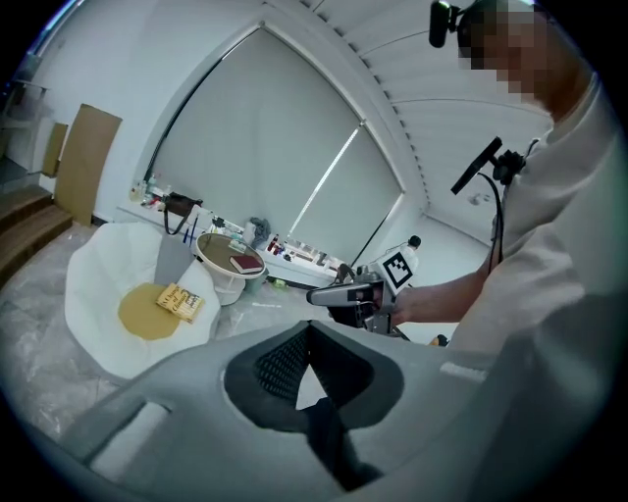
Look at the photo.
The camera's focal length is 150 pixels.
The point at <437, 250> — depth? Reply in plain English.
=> It's roughly 2.7 m from the lens.
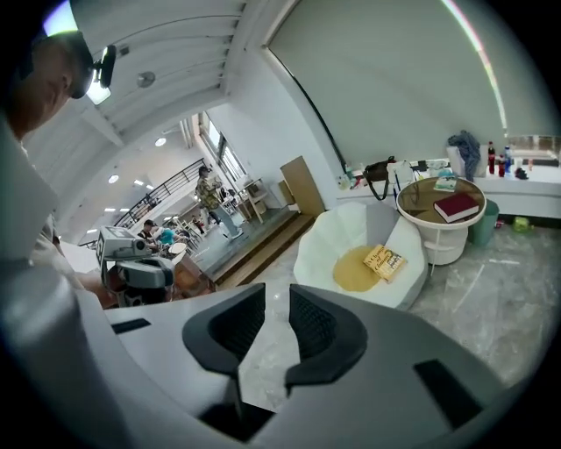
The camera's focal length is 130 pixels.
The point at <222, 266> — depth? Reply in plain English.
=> It's roughly 2.0 m from the lens.
